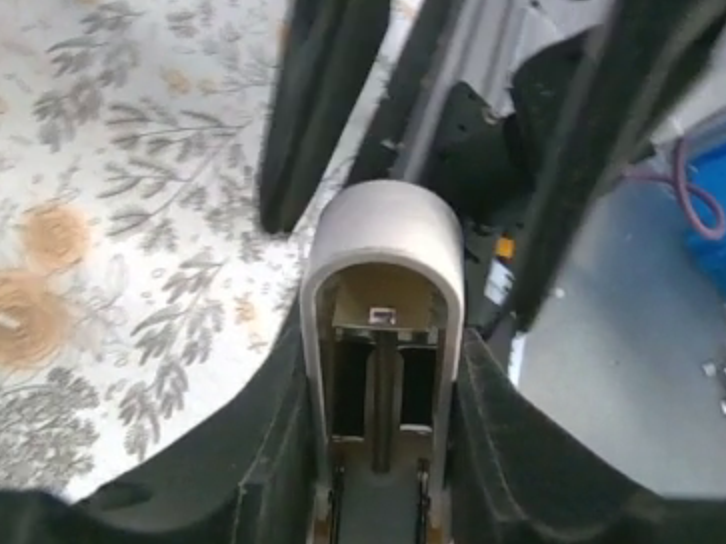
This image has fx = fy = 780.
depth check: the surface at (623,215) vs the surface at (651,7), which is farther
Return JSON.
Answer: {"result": "surface at (623,215)"}
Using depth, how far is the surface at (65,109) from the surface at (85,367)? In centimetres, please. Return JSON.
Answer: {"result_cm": 12.4}
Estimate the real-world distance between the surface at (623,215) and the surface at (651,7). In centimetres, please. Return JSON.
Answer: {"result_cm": 64.2}
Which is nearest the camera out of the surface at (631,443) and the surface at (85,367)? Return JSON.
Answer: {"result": "surface at (85,367)"}
